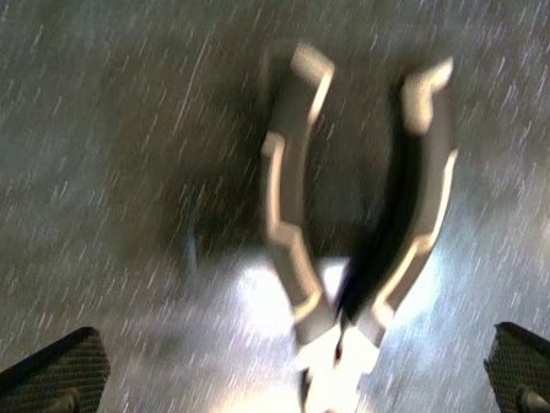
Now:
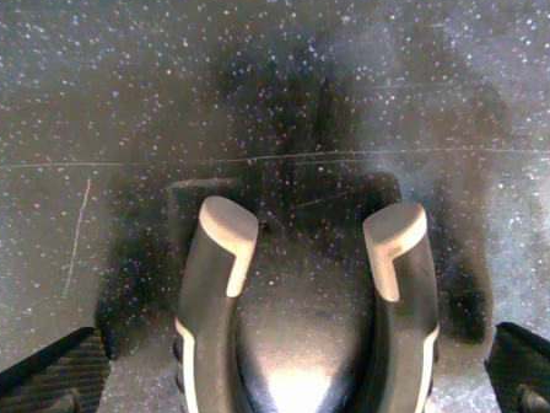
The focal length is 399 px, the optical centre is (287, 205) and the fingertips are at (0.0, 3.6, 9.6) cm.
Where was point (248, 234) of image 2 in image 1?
[327, 71]
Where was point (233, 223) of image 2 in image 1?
[319, 59]
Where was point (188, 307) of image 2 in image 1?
[281, 119]
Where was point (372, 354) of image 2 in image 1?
[404, 185]
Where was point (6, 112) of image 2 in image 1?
out of view
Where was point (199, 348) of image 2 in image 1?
[288, 149]
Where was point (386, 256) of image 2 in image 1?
[422, 92]
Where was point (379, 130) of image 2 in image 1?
[420, 8]
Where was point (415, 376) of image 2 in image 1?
[439, 186]
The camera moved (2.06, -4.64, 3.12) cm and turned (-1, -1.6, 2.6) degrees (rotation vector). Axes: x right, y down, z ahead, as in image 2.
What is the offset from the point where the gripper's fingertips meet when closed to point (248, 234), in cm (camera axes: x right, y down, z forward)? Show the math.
In image 1: (327, 71)
Lens distortion: small
With the camera's turn undone = (327, 71) rotated by (1, 1.6, -2.6) degrees = (332, 61)
Parallax in y = 61 - 234 = -173 px
Pixels from centre = 61 - 205 = -144 px
Depth = (focal length · move down - pixels from centre · move ahead) / parallax = (399 · (-4.64) - (-144) · 3.12) / (-173) = (-1851.36 - (-449.28)) / (-173) = -1402.08 / (-173) = 8.1 cm
Right of the camera = (x - centre x) · depth / focal length = (248 - 287) · 8.1 / 399 = -0.8 cm
Down from the camera = (y - centre y) · depth / focal length = (234 - 205) · 8.1 / 399 = 0.6 cm
From the fingertips = (right, down, depth) - fingertips = (-0.8, 0.6, 8.1) - (0.0, 3.6, 9.6) = (-0.8, -3.0, -1.5) cm
Between the fingers? no
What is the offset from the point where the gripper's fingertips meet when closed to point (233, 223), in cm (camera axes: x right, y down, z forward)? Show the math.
In image 1: (319, 59)
Lens distortion: small
With the camera's turn undone = (319, 59) rotated by (1, 1.6, -2.6) degrees = (324, 49)
Parallax in y = 49 - 223 = -174 px
Pixels from centre = 49 - 205 = -156 px
Depth = (focal length · move down - pixels from centre · move ahead) / parallax = (399 · (-4.64) - (-156) · 3.12) / (-174) = (-1851.36 - (-486.72)) / (-174) = -1364.64 / (-174) = 7.8 cm
Right of the camera = (x - centre x) · depth / focal length = (233 - 287) · 7.8 / 399 = -1.1 cm
Down from the camera = (y - centre y) · depth / focal length = (223 - 205) · 7.8 / 399 = 0.4 cm
From the fingertips = (right, down, depth) - fingertips = (-1.1, 0.4, 7.8) - (0.0, 3.6, 9.6) = (-1.1, -3.2, -1.8) cm
Between the fingers? no
